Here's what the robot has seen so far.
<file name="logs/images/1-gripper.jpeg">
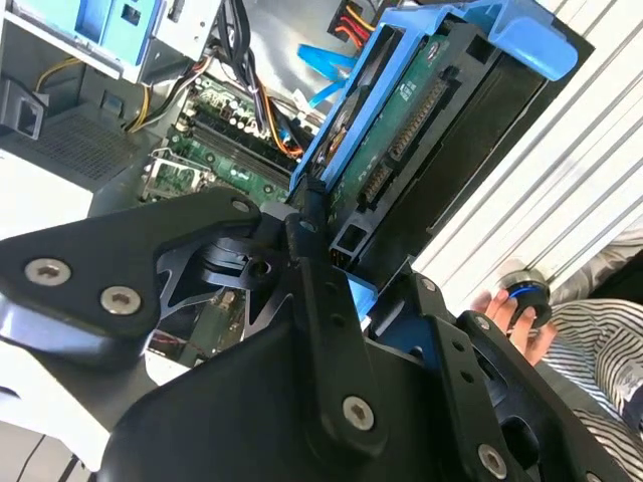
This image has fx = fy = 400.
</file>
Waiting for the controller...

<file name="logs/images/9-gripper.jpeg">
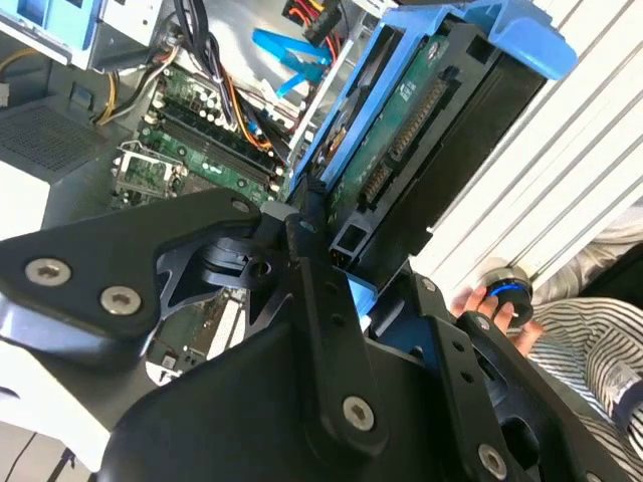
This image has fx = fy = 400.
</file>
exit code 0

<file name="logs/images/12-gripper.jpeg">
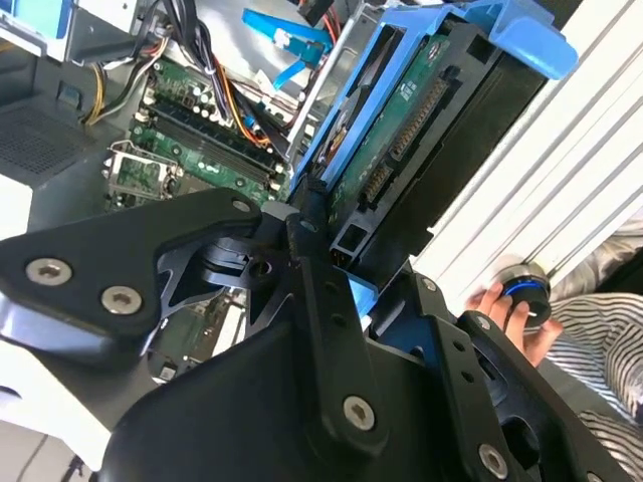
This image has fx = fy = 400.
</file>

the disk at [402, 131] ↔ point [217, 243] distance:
6 centimeters
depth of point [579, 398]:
78 centimeters
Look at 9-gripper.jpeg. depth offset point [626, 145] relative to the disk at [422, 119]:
32 centimeters
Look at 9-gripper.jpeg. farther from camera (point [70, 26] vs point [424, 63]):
point [70, 26]
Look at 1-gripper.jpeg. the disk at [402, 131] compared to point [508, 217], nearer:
the disk at [402, 131]
